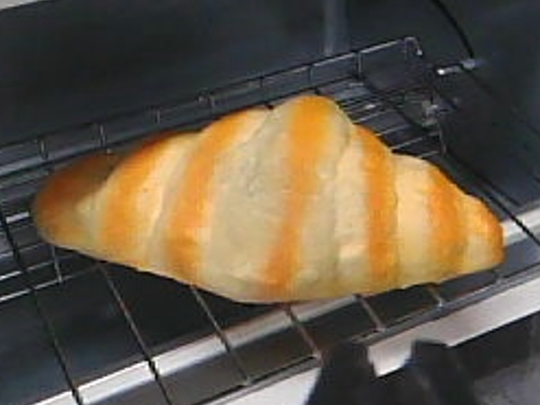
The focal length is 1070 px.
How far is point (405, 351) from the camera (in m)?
0.382
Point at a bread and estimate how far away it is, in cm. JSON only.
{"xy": [267, 206], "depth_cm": 32.1}
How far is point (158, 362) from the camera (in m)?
0.378
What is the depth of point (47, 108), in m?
0.473
